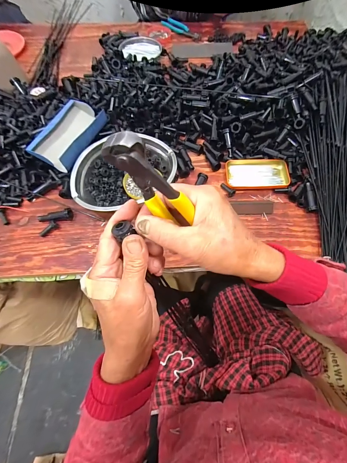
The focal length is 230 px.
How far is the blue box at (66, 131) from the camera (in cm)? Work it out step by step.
Edges: (89, 105), (45, 163)
True size across the line of sight ~ 16.1 cm
Size in pixels = sqrt((89 - 45)**2 + (163 - 105)**2) = 73 px
Distance = focal length * true size / size in pixels = 230 * 16.1 / 73 = 50.7 cm
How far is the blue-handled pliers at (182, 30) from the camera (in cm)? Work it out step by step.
Edges: (161, 21), (200, 38)
True size across the line of sight ~ 15.2 cm
Size in pixels = sqrt((200 - 161)**2 + (38 - 21)**2) = 43 px
Distance = focal length * true size / size in pixels = 230 * 15.2 / 43 = 81.3 cm
